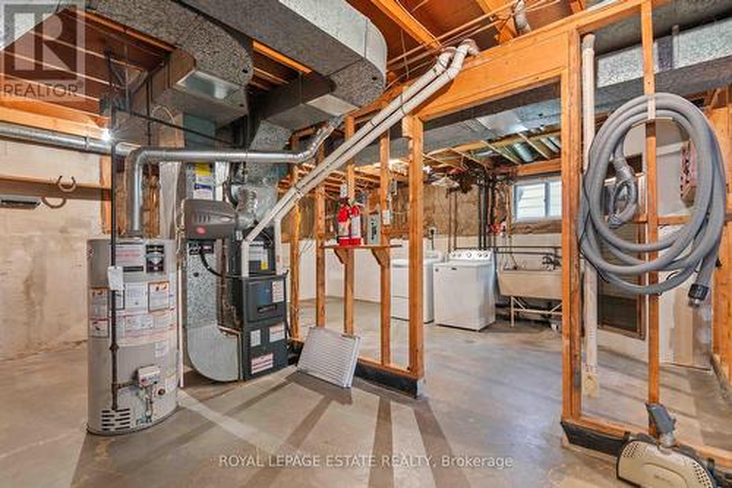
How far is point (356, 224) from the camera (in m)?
3.014
